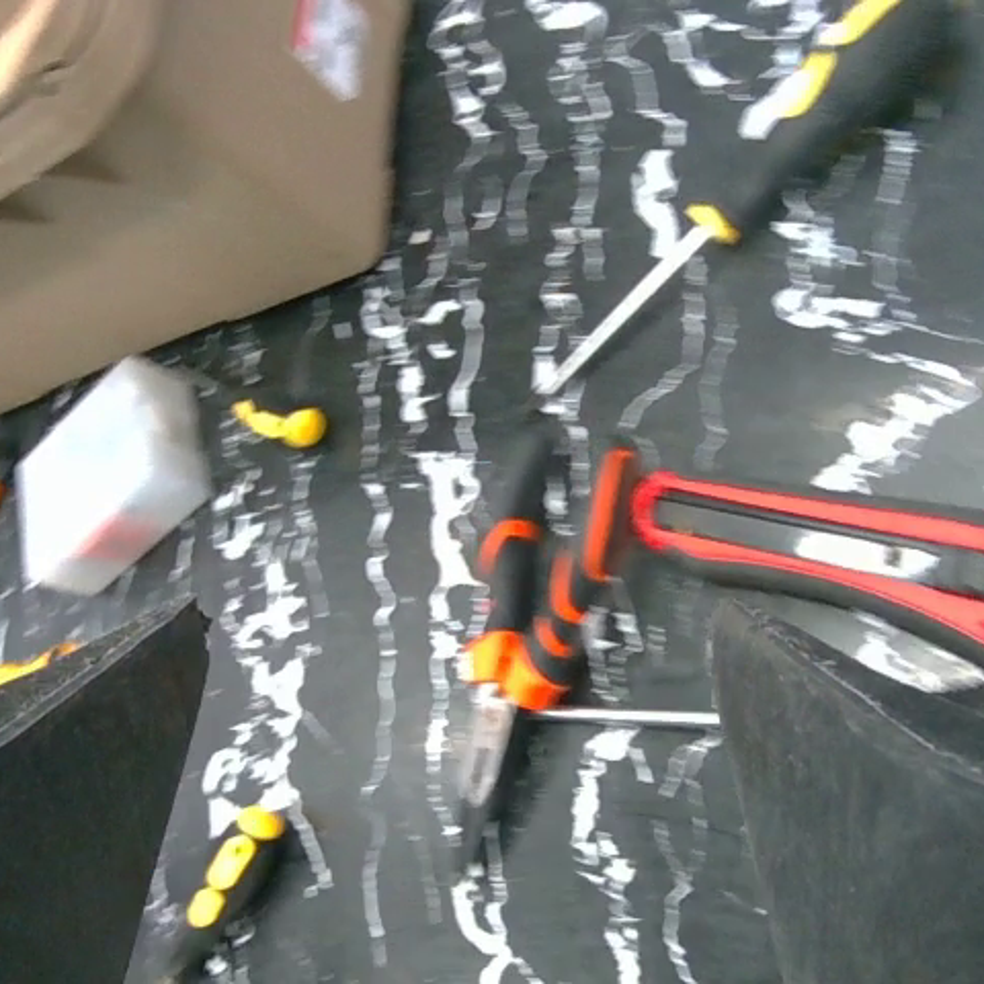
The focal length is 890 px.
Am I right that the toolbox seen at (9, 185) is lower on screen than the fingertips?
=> no
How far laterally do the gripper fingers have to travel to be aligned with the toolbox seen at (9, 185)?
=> 168 mm to the left
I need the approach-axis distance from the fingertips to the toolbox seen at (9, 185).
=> 226 mm
